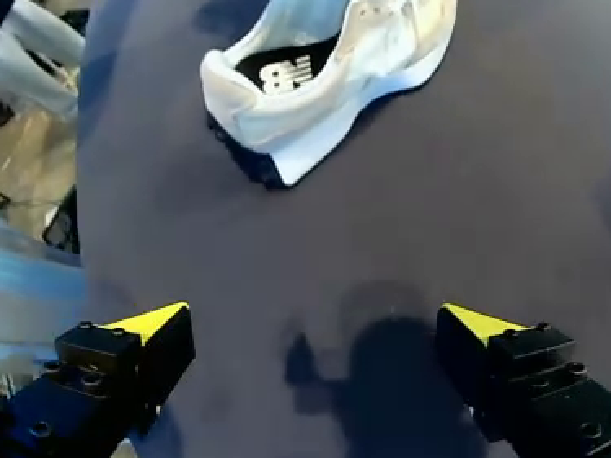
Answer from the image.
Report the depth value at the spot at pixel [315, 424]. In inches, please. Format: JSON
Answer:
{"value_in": 9.7}
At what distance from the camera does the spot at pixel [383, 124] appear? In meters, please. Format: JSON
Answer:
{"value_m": 0.288}
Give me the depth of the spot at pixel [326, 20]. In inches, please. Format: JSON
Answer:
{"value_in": 9.7}
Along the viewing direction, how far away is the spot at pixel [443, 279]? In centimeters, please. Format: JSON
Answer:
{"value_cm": 24.9}
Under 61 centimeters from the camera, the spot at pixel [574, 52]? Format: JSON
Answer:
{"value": true}
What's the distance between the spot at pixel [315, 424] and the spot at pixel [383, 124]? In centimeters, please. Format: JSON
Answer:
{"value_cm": 26.2}
